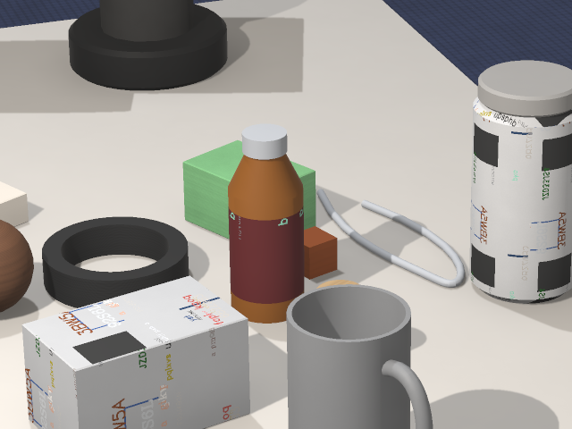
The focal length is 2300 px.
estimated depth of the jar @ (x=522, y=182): 1.53 meters
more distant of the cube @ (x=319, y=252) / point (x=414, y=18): point (x=414, y=18)
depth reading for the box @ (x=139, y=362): 1.38 meters
